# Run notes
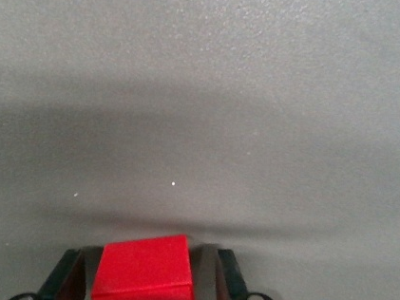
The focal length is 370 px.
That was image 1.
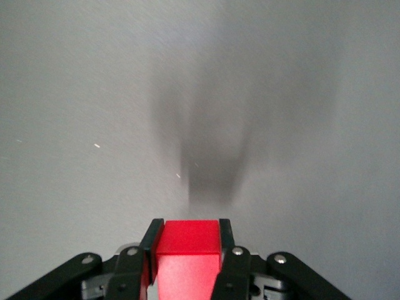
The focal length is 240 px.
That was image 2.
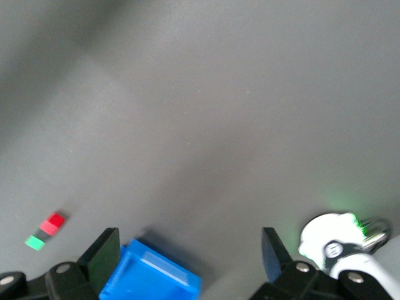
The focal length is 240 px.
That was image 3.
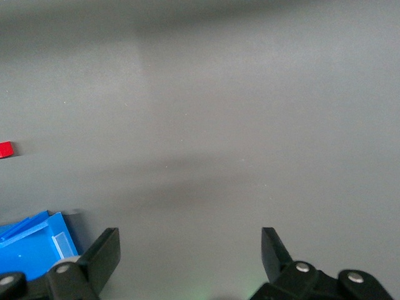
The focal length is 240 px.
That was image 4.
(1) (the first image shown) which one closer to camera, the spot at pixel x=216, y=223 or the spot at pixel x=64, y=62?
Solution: the spot at pixel x=64, y=62
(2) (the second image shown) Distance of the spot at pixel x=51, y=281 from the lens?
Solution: around 95 mm
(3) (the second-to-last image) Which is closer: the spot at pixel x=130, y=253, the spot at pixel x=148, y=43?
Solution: the spot at pixel x=148, y=43
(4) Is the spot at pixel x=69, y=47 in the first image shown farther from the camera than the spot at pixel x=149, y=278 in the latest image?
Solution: no
